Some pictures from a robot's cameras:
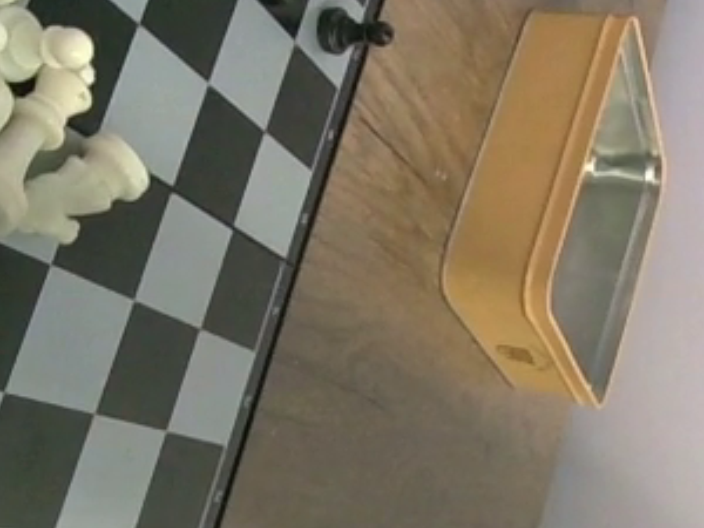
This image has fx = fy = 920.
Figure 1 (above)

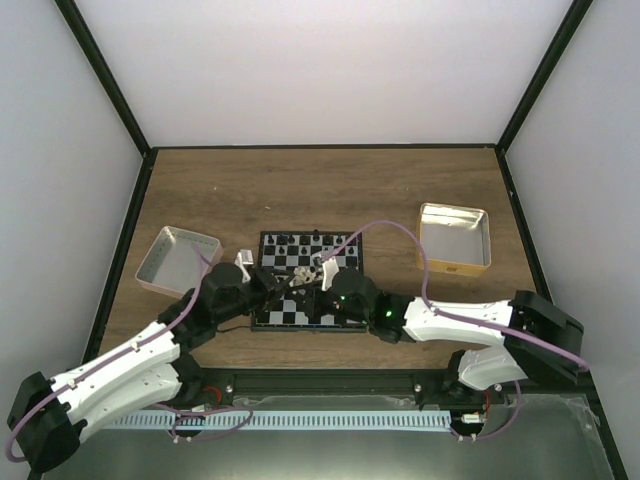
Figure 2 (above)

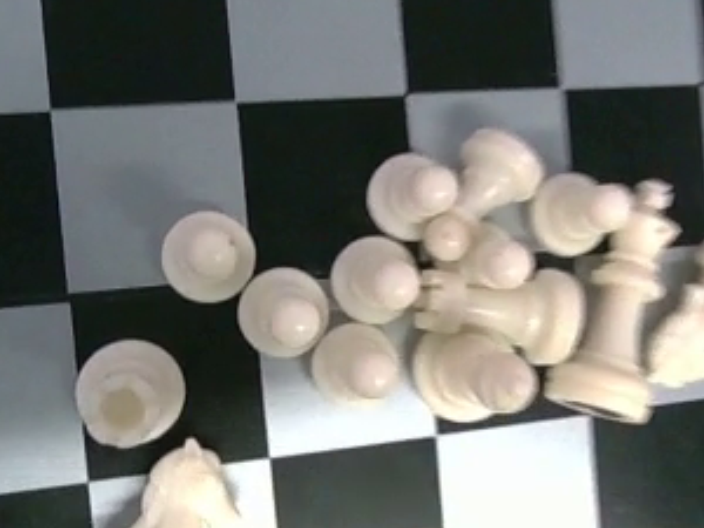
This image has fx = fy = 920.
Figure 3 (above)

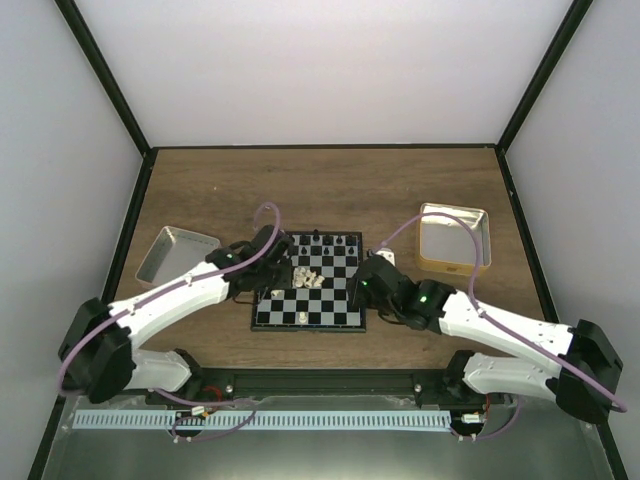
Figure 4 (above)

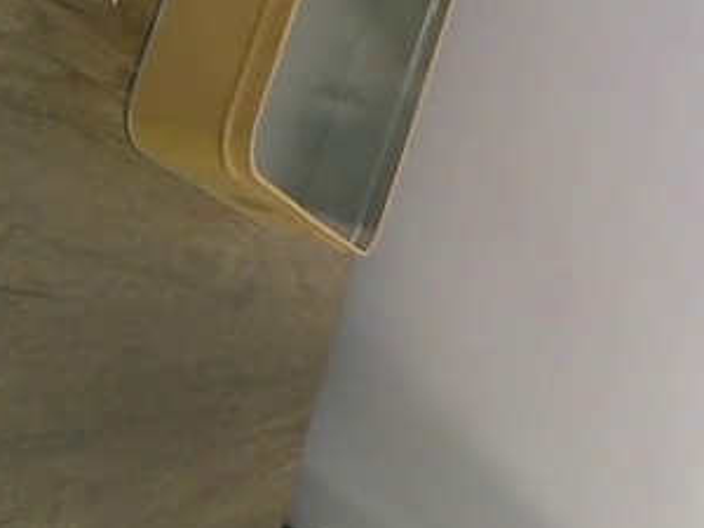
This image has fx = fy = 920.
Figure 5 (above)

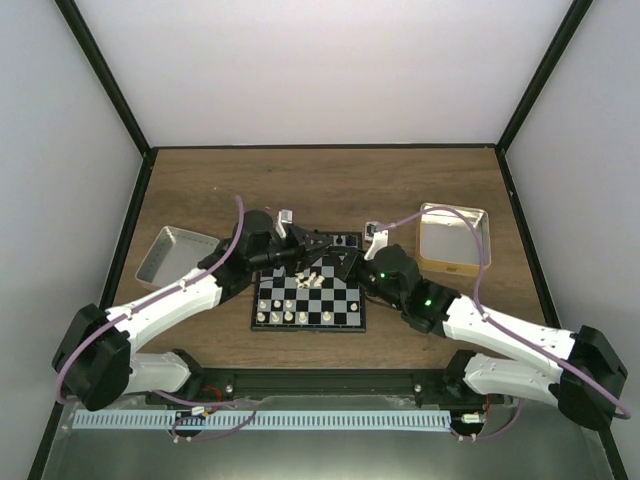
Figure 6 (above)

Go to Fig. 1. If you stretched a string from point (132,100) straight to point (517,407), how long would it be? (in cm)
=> 43.0
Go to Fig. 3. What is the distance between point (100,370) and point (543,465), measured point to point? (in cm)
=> 8.5
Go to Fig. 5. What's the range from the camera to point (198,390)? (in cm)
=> 50.3
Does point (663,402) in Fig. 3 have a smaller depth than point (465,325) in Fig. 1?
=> Yes
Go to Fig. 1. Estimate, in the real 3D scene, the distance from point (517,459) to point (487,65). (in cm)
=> 28.8
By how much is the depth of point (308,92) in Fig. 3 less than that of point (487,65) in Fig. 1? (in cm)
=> 30.7
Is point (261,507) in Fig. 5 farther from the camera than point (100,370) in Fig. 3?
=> Yes
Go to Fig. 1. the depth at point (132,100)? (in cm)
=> 24.1
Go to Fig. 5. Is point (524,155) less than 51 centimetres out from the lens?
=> No
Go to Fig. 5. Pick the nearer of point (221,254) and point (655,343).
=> point (221,254)
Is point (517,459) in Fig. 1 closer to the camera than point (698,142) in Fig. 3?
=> No
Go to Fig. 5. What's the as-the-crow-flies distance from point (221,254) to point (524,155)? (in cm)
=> 29.3
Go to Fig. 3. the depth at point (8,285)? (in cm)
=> 16.2
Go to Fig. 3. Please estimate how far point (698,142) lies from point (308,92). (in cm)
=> 8.0
